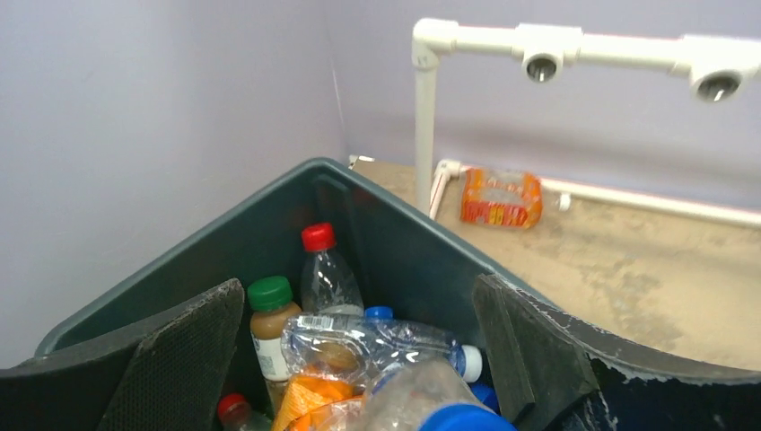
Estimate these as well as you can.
Estimate the camera's range to the white cap @ (474, 361).
=> 34.8 cm
Test item: indicate whether the bin @ (415, 265) is located left or right of the gripper.
=> right
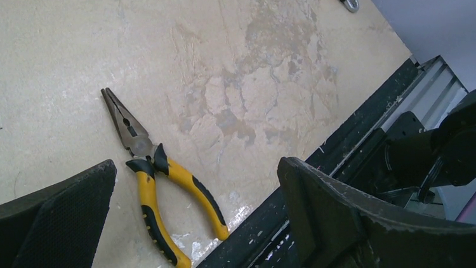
Estimate the camera's range to the yellow-handled pliers @ (151, 162).
=> 22.7 cm
Test item: indicate whether the yellow-handled pliers @ (151, 162) is located left or right of the gripper.
=> left
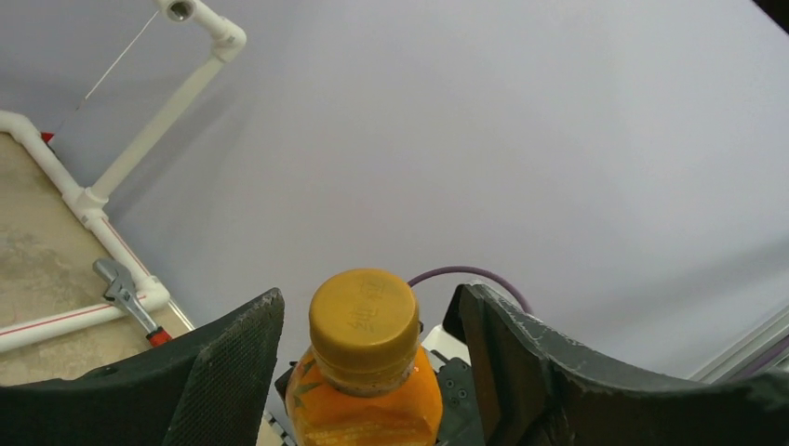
Estimate the camera's range to the bottle @ (363, 395).
=> 14.5 cm
